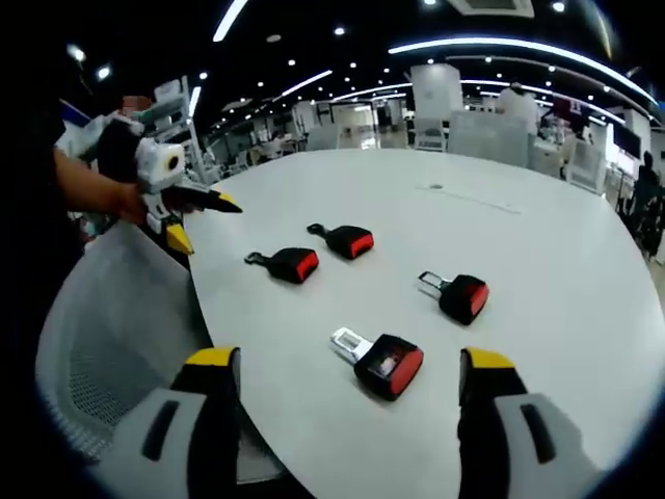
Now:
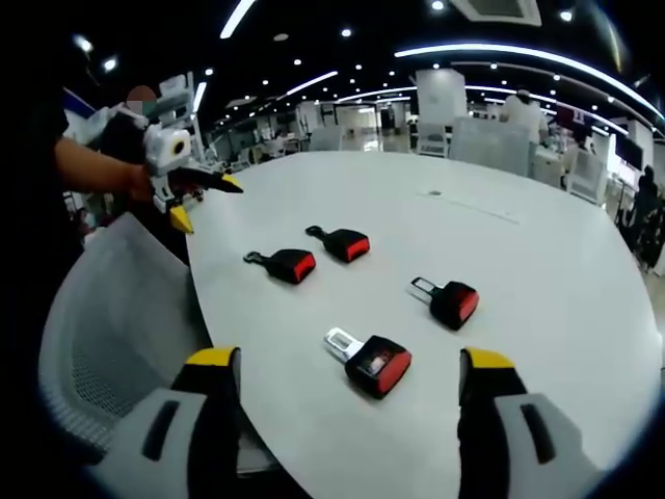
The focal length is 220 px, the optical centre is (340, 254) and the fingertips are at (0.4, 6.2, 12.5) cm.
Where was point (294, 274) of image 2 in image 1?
[297, 274]
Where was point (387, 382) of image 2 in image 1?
[399, 382]
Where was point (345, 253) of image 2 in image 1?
[349, 249]
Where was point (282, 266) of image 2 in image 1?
[284, 266]
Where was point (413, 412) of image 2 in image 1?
[425, 413]
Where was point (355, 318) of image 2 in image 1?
[361, 316]
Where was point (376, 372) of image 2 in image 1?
[387, 373]
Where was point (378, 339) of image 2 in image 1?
[388, 338]
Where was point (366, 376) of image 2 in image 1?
[377, 378]
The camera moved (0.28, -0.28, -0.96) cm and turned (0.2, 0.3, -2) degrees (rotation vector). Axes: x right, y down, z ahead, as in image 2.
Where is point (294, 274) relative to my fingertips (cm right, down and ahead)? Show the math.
Match in image 1: (297, 274)
Lens distortion: small
Without the rotation = (297, 274) rotated by (-0.2, -0.3, 2) degrees = (295, 273)
Disparity in x = 295 − 294 = 1 px, too small to triangulate
Depth ≈ 30.4 cm
Right of the camera = (x − centre x) × depth ÷ focal length = (294 − 340) × 30.4 ÷ 220 = -6.4 cm
Down from the camera = (y − centre y) × depth ÷ focal length = (274 − 254) × 30.4 ÷ 220 = 2.8 cm
Offset = (right, down, depth) − fingertips = (-6.4, 2.8, 30.4) − (0.4, 6.2, 12.5) = (-6.8, -3.4, 17.9) cm
Between the fingers? no
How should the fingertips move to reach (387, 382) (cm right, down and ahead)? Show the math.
Match in image 1: (399, 382)
Lens distortion: too large to triangulate
Depth ≈ 16.0 cm
Right of the camera ≈ 3.9 cm
Down from the camera ≈ 10.7 cm
Offset = (right, down, depth) − fingertips = (3.9, 10.7, 16.0) − (0.4, 6.2, 12.5) = (3.5, 4.5, 3.5) cm
Between the fingers? no
